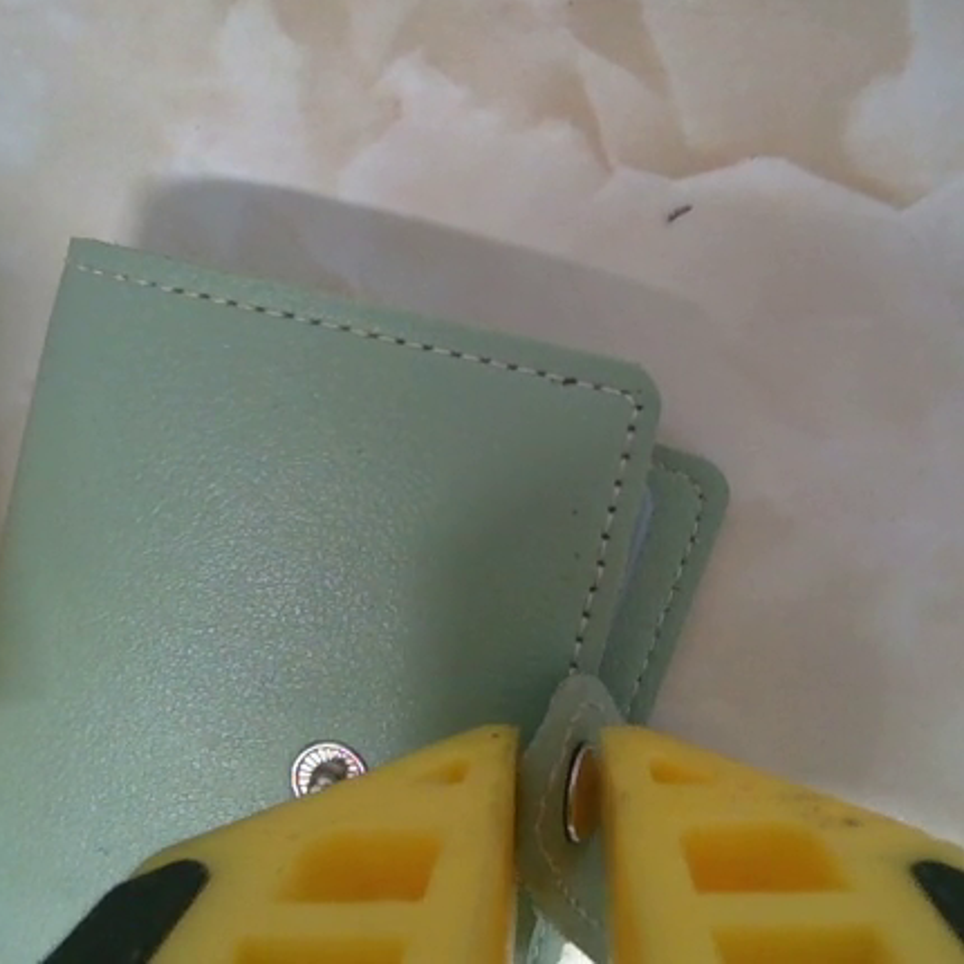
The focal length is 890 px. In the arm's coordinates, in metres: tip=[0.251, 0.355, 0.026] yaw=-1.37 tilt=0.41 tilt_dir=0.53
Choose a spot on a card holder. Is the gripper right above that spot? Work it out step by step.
Card holder: pixel (310, 516)
Going straight down, the gripper lands at: (562, 768)
Gap right in the image ≈ -0.028 m
Gap up in the image ≈ 0.026 m
Image right, in the arm's axes = (cos(yaw), sin(yaw)) = (cos(-1.37), sin(-1.37)) = (0.199, -0.980)
Image up, in the arm's axes = (-sin(yaw), cos(yaw)) = (0.980, 0.199)
Move = gap right * image right + gap up * image up = -0.028 * (0.199, -0.980) + 0.026 * (0.980, 0.199) = (0.020, 0.033) m
Goal = tip + move = (0.251, 0.355) + (0.020, 0.033) = (0.271, 0.388) m
Length of the move = sqrt(0.020^2 + 0.033^2) = 0.039 m
Lined up (within 0.02 m)? 0.039 >= 0.02, so no
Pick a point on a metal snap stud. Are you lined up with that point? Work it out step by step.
Metal snap stud: pixel (328, 763)
Going straight down, the gripper lands at: (562, 768)
Gap right in the image ≈ -0.027 m
Gap up in the image ≈ -0.002 m
Image right, in the arm's axes = (cos(yaw), sin(yaw)) = (cos(-1.37), sin(-1.37)) = (0.199, -0.980)
Image up, in the arm's axes = (-sin(yaw), cos(yaw)) = (0.980, 0.199)
Move = gap right * image right + gap up * image up = -0.027 * (0.199, -0.980) + (-0.002) * (0.980, 0.199) = (-0.007, 0.026) m
Goal = tip + move = (0.251, 0.355) + (-0.007, 0.026) = (0.244, 0.381) m
Length of the move = sqrt((-0.007)^2 + 0.026^2) = 0.027 m
Lined up (within 0.02 m)? 0.027 >= 0.02, so no
